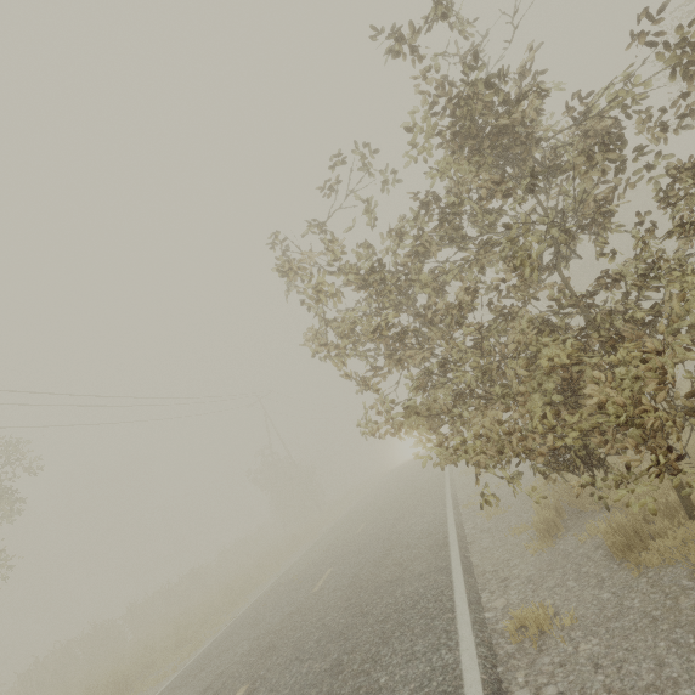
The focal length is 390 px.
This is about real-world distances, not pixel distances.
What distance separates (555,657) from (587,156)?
4.75 metres

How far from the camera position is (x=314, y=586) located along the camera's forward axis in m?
9.59

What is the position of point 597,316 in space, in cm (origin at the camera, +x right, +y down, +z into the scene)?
(255, -30, 404)

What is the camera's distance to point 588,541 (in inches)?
214

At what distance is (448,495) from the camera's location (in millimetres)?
12754

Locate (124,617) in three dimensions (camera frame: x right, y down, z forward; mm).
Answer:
(-12519, 15225, 20946)

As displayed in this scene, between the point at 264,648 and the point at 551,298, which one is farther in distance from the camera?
the point at 264,648

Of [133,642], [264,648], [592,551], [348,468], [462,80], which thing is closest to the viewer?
[462,80]

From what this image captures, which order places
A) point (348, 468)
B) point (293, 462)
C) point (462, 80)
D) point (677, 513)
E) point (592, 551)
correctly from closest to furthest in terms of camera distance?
point (462, 80) < point (677, 513) < point (592, 551) < point (293, 462) < point (348, 468)

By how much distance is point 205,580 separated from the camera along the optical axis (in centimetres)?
2385

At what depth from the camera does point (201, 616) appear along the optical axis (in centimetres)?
1338

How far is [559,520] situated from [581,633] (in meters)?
3.20

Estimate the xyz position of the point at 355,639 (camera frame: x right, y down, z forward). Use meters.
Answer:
(0.11, 4.29, 5.51)

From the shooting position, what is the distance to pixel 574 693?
3.11 metres

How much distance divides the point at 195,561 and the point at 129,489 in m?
13.7

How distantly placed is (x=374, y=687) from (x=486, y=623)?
1.51 m

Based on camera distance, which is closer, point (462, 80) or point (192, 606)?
point (462, 80)

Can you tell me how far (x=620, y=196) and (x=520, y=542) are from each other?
5.47 meters

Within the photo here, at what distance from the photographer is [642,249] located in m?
3.16

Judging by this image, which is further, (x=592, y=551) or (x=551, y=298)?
(x=592, y=551)

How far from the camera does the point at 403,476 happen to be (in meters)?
25.6

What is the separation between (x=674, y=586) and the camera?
3.74 metres
